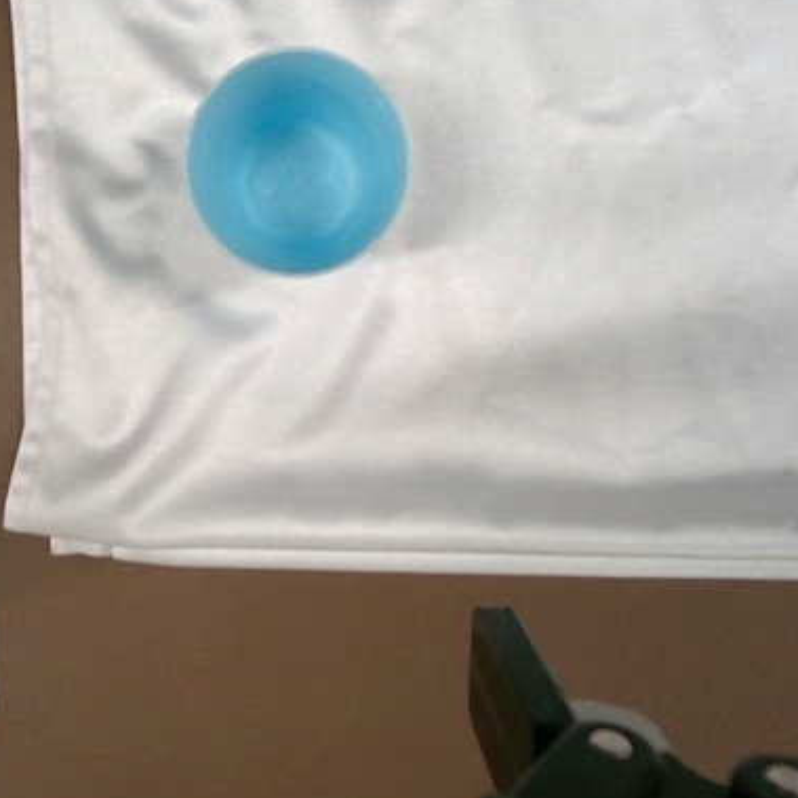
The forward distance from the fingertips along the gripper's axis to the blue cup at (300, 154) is 0.20 m.
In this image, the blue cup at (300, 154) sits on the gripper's right.
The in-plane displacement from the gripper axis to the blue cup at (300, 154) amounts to 0.02 m right and 0.12 m up.
